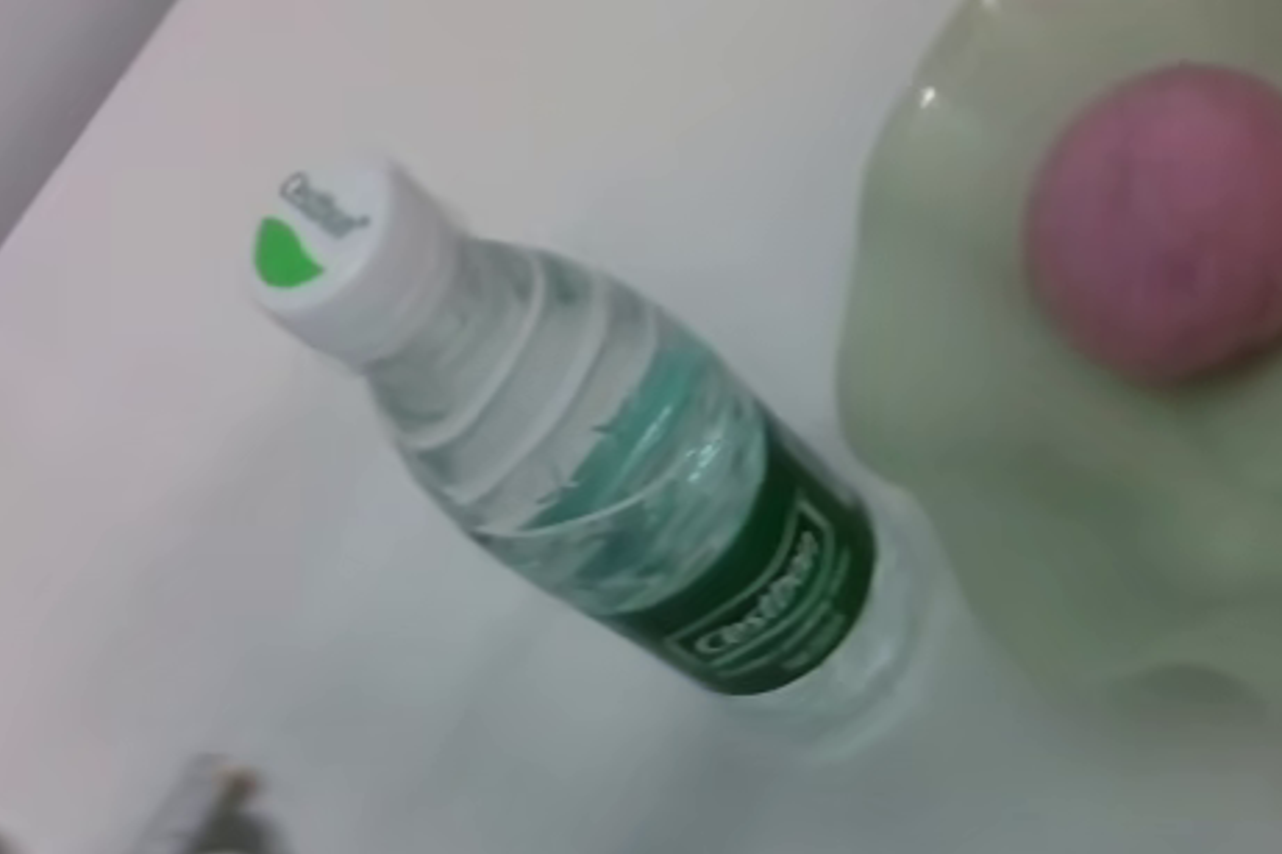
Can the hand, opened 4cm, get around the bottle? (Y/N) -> N
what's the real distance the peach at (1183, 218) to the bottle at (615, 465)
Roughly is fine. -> 13cm
